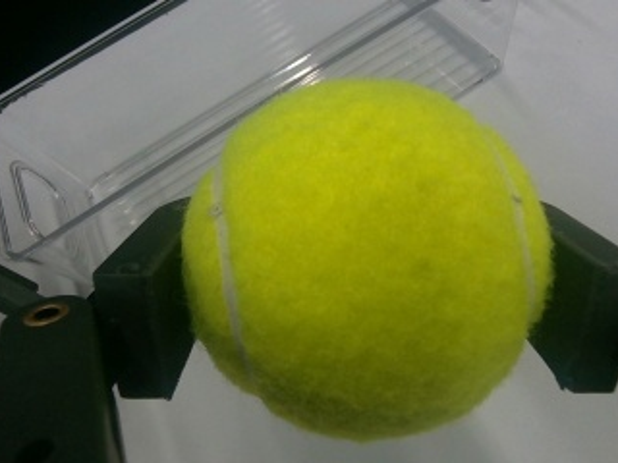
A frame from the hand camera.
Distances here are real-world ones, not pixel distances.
Between the spot at (26, 323) and the spot at (29, 255), what's the distance?
12.2 cm

how far apart the spot at (607, 342) and the spot at (89, 151)
30.5 cm

How far apart, point to point, are the spot at (518, 404) and the spot at (199, 134)?
22.8 cm

How far does the camera sit from the spot at (26, 323)?
6.7 cm

What is the distance between the camera and the spot at (10, 244)?
17.4 cm

Is the spot at (29, 255) further back in the scene than the spot at (89, 151)? (yes/no)
No

What's the distance to the spot at (518, 404) from the camera position?
16.7 cm

